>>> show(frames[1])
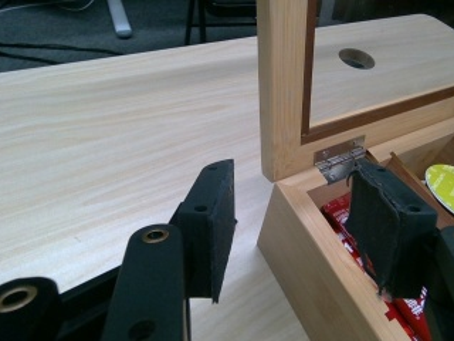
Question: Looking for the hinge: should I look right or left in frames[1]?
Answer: right

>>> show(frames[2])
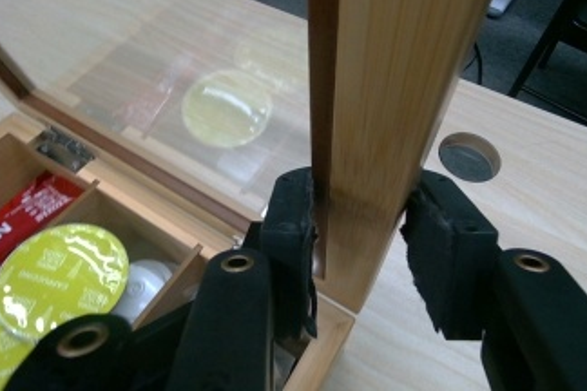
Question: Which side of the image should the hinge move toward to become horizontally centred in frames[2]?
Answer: right

